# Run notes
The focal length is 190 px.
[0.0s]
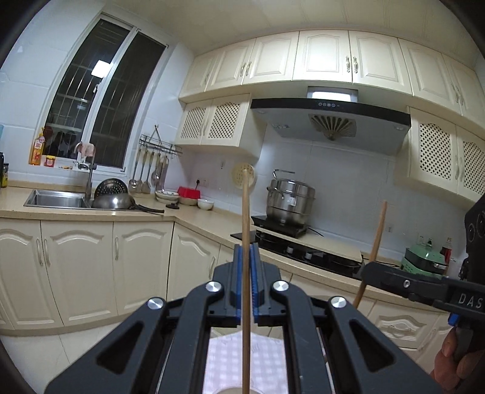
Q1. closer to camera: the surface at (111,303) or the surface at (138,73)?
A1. The surface at (111,303)

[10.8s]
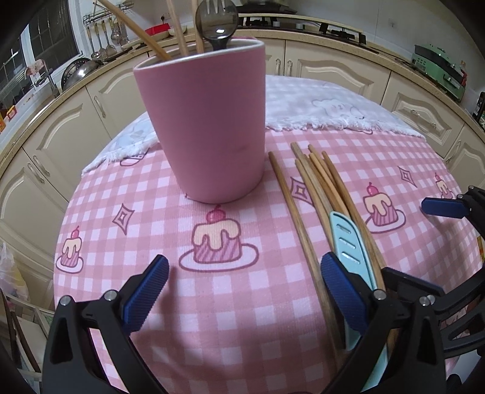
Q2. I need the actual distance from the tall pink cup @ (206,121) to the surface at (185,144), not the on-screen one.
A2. Around 0.8 inches

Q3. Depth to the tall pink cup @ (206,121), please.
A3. Around 3.5 inches

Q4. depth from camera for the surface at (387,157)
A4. Around 6.8 inches

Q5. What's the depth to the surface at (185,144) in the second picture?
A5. Around 3.9 inches

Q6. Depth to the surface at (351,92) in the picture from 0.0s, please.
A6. Around 31.8 inches

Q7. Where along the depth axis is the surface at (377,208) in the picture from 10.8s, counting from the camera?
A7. Around 5.4 inches

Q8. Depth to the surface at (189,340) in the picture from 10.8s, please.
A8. Around 3.6 inches

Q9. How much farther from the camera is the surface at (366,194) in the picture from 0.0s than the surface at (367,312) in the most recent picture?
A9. 40.2 inches

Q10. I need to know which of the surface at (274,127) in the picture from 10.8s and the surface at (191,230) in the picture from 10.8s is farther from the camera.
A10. The surface at (274,127) in the picture from 10.8s

